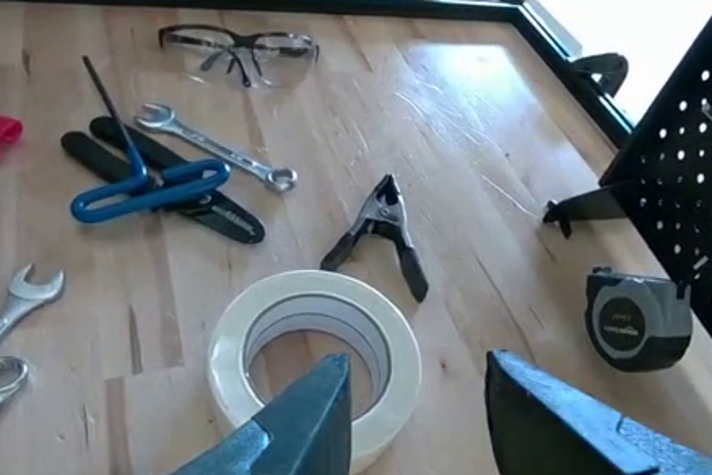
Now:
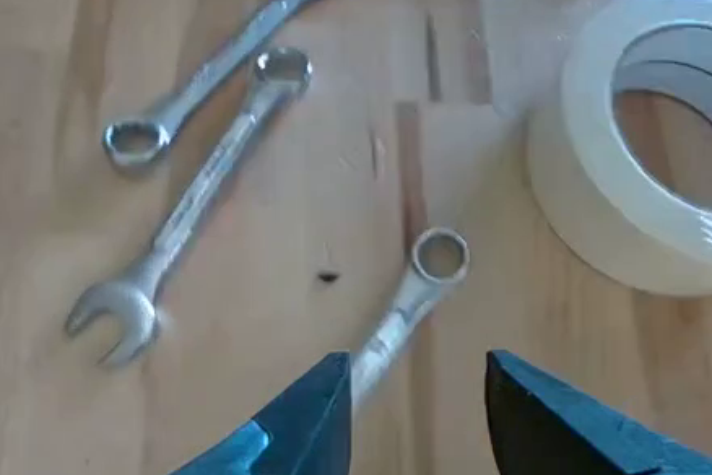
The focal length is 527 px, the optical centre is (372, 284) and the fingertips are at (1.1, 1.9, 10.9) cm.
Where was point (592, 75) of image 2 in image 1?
[230, 343]
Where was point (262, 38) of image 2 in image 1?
out of view
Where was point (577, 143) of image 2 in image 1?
[220, 396]
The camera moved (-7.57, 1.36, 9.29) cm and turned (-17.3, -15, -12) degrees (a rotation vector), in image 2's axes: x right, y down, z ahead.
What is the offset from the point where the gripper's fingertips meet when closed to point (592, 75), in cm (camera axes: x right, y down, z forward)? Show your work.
In image 1: (230, 343)
Lens distortion: small
Without the rotation = (230, 343) rotated by (17.3, 15, 12) degrees = (378, 167)
Shift in x = 378 - 592 = -214 px
Pixels from centre = 378 - 372 = 6 px
Depth = (focal length · move right - pixels from centre · move ahead) / shift = (527 · (-7.57) - 6 · 9.29) / (-214) = (-3989.39 - 55.74) / (-214) = -4045.13 / (-214) = 18.9 cm
Right of the camera ≈ 8.0 cm
Down from the camera ≈ -7.6 cm
Offset = (right, down, depth) - fingertips = (8.0, -7.6, 18.9) - (1.1, 1.9, 10.9) = (6.9, -9.5, 8.0) cm
If I closed now, would that point be between the fingertips? no
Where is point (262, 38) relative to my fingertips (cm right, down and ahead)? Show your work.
In image 1: out of view, so can't triangulate
Depth ≈ 22.1 cm
Right of the camera = (x - centre x) · depth / focal length = (262 - 372) · 22.1 / 527 = -4.6 cm
Down from the camera = (y - centre y) · depth / focal length = (38 - 284) · 22.1 / 527 = -10.3 cm
Offset = (right, down, depth) - fingertips = (-4.6, -10.3, 22.1) - (1.1, 1.9, 10.9) = (-5.7, -12.2, 11.2) cm
If I closed now, would that point be between the fingertips? no
